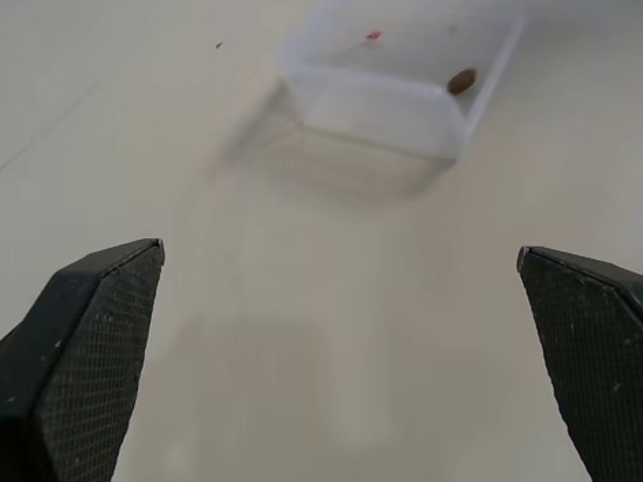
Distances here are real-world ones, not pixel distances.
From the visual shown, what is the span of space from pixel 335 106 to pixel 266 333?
13.6 centimetres

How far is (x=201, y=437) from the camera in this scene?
0.194m

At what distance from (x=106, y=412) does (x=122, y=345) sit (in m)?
0.010

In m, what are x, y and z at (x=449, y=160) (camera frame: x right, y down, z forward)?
(0.060, -0.038, 0.256)

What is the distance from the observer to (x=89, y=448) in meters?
0.068

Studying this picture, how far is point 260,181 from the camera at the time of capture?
27.4 centimetres

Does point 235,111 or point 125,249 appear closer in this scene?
point 125,249

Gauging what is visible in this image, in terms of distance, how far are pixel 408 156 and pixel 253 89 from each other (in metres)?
0.115

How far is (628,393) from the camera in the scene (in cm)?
7.2

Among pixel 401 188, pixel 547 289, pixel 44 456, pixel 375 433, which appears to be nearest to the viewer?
pixel 44 456

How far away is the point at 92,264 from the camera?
0.272 ft

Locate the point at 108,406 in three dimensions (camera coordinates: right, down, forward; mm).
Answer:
(-29, 23, 74)

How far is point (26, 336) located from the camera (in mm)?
64

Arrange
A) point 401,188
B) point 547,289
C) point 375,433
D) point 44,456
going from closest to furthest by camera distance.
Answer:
point 44,456, point 547,289, point 375,433, point 401,188

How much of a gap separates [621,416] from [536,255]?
0.114 ft

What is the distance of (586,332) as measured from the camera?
3.23 inches

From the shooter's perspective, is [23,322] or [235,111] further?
[235,111]

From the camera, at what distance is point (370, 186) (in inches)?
10.16

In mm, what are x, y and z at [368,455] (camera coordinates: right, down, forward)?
(15, 70, 180)

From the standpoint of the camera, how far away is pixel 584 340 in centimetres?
8.2

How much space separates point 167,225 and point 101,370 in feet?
0.670

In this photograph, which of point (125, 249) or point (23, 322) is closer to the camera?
point (23, 322)

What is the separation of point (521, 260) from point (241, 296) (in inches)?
5.77
